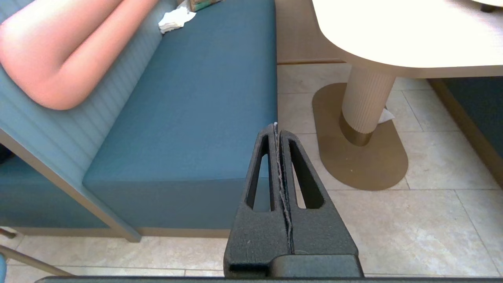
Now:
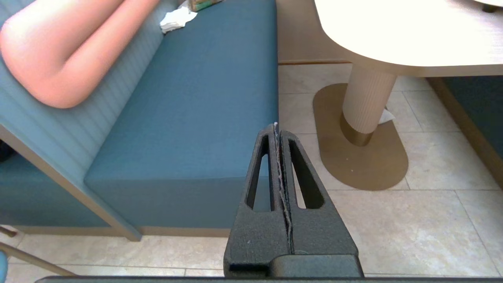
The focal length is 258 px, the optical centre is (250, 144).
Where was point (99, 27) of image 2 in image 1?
[97, 28]
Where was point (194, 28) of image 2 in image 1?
[193, 28]
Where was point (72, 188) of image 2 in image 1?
[71, 189]
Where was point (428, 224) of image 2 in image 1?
[428, 224]
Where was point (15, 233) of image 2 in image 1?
[15, 235]
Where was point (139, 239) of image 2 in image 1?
[138, 240]
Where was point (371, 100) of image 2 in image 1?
[370, 99]
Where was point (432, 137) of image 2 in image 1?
[432, 137]
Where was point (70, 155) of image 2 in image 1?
[68, 156]
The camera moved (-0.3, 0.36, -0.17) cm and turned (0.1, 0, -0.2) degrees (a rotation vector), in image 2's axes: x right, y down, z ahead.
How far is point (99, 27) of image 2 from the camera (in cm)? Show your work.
Same point in image 1: (97, 28)
Lens distortion: small
Without the rotation = (97, 28) rotated by (-0.1, 0, 0.2) degrees = (98, 28)
Parallax in x = 98 - 99 = -1 px, too small to triangulate
Depth by eye: about 63.4 cm
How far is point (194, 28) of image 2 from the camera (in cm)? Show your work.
Same point in image 1: (193, 28)
Lens distortion: small
Without the rotation = (193, 28) rotated by (-0.1, 0, 0.2) degrees = (193, 28)
Parallax in x = 193 - 194 = -1 px, too small to triangulate
Depth by eye: about 112.8 cm
